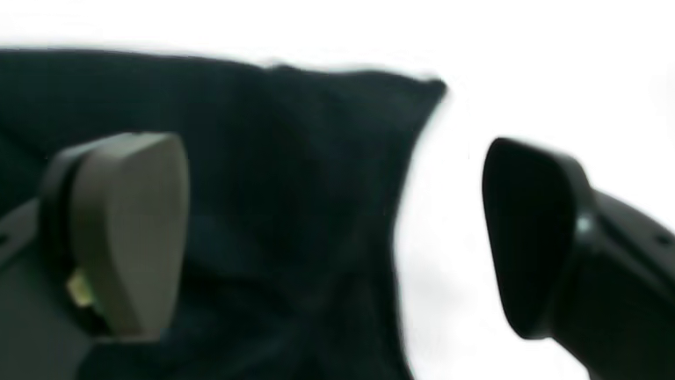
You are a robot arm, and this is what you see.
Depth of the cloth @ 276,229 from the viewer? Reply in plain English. From the lens, the cloth @ 276,229 is about 163 mm away.
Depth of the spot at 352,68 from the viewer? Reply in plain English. From the lens, the spot at 352,68 is about 203 mm away.
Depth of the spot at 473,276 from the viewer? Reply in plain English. From the lens, the spot at 473,276 is about 202 mm away.
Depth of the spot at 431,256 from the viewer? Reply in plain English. From the lens, the spot at 431,256 is about 204 mm away.
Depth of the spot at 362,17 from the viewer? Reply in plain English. From the lens, the spot at 362,17 is about 206 mm away.
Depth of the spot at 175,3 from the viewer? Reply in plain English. From the lens, the spot at 175,3 is about 216 mm away.
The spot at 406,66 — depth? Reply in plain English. The z-distance from the camera to the spot at 406,66 is 203 mm.
